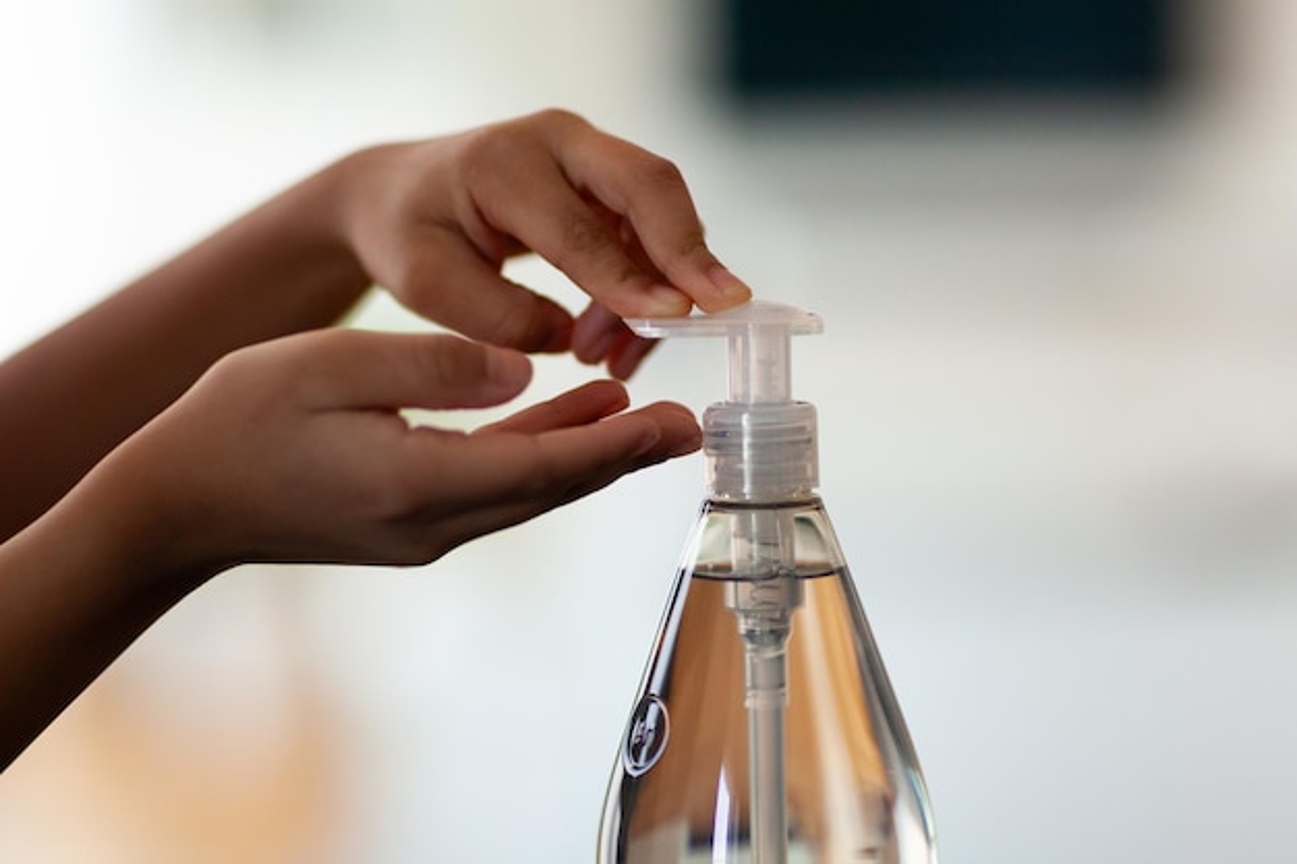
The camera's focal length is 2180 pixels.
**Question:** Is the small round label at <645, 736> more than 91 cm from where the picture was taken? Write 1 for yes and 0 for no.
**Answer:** 0

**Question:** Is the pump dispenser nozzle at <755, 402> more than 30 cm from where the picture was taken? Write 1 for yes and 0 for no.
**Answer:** 1

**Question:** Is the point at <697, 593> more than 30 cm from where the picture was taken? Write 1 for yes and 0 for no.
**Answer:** 1

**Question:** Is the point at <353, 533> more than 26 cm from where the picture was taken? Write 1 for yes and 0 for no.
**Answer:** 1

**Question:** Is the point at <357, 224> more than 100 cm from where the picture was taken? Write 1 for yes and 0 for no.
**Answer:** 0

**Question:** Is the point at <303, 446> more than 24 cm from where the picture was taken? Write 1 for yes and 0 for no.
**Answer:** 1

